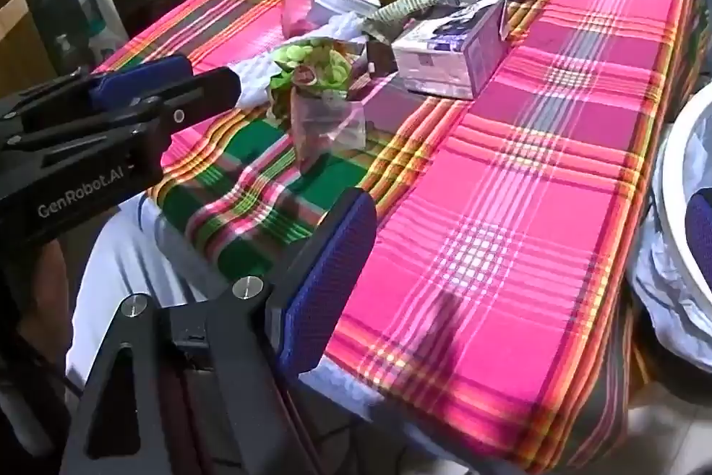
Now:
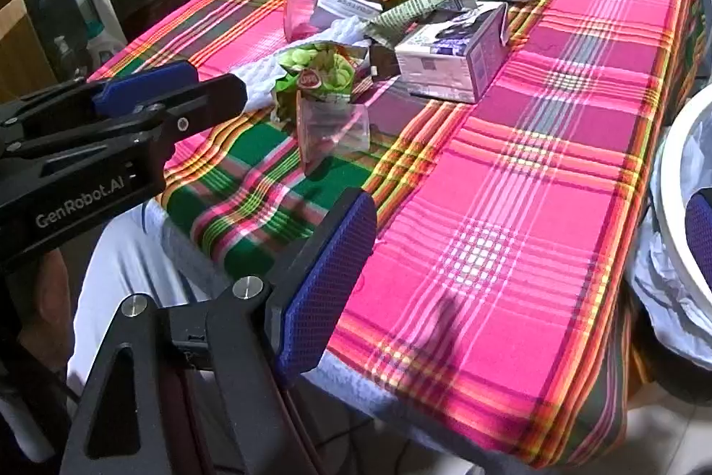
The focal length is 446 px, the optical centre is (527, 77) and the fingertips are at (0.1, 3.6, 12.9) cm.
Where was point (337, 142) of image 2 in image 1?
[334, 139]
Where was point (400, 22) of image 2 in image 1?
[397, 17]
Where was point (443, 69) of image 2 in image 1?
[440, 64]
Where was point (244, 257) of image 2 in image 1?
[238, 255]
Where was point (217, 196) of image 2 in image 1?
[211, 193]
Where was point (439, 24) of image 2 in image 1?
[437, 20]
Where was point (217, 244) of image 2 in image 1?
[212, 242]
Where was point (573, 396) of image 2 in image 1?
[570, 401]
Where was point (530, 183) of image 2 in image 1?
[529, 181]
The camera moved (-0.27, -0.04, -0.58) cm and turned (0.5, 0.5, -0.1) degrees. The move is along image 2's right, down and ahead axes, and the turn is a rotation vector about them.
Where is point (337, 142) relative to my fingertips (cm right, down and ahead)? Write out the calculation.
In image 1: (334, 139)
Lens distortion: too large to triangulate
Depth ≈ 24.0 cm
Right of the camera ≈ -11.0 cm
Down from the camera ≈ 3.7 cm
Offset = (right, down, depth) − fingertips = (-11.0, 3.7, 24.0) − (0.1, 3.6, 12.9) = (-11.1, 0.1, 11.1) cm
Would closing now pinch that exact spot? no
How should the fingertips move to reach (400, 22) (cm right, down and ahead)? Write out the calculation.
In image 1: (397, 17)
Lens distortion: small
Without the rotation = (397, 17) rotated by (-0.5, -0.5, 0.1) degrees = (393, 21)
Shift in x = 393 − 400 = -7 px, too small to triangulate
Depth ≈ 28.9 cm
Right of the camera ≈ -8.5 cm
Down from the camera ≈ -3.7 cm
Offset = (right, down, depth) − fingertips = (-8.5, -3.7, 28.9) − (0.1, 3.6, 12.9) = (-8.6, -7.3, 16.0) cm
Would closing now pinch that exact spot? no
